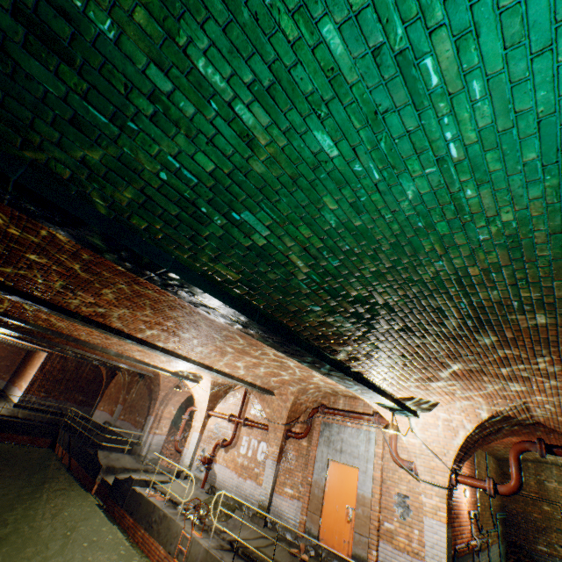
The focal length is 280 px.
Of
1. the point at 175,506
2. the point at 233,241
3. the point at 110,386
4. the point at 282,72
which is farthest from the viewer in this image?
the point at 110,386

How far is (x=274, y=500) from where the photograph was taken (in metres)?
9.58

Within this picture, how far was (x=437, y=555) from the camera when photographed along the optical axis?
6.34 metres

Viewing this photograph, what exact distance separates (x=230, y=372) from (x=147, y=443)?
10.9 m

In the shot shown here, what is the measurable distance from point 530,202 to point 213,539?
36.4 ft

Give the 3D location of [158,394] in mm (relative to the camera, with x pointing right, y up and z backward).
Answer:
(-7356, -6829, -16875)

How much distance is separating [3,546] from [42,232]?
65.5 ft

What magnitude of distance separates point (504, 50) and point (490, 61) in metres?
0.05

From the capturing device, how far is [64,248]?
4133mm

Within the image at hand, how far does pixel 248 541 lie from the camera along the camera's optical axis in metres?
8.47

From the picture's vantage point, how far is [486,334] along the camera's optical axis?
11.1 feet

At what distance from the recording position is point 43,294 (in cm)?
575

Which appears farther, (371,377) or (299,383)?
(299,383)

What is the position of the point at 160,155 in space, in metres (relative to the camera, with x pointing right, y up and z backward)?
(-0.83, 0.86, -1.94)

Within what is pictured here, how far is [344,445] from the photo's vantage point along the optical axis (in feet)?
29.2

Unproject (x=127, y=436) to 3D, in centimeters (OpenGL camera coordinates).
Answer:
(-957, -973, -1755)

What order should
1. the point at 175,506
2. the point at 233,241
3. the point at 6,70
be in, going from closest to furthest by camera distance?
the point at 6,70
the point at 233,241
the point at 175,506

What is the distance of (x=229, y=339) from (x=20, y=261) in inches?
161

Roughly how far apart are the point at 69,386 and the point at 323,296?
86.1 ft

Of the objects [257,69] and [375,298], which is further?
[375,298]

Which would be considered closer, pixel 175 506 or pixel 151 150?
pixel 151 150

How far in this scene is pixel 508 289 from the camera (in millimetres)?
2541

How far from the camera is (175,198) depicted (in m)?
2.23
